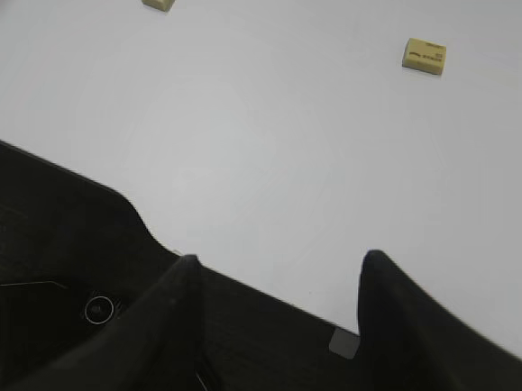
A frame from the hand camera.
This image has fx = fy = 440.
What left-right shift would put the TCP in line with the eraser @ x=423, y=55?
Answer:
My estimate is 11.7 centimetres right.
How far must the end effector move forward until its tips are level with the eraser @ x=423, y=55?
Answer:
Approx. 27.3 centimetres.
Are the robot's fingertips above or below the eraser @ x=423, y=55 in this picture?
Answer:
In the picture, the robot's fingertips are below the eraser @ x=423, y=55.
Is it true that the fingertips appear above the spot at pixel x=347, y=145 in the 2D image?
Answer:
No.
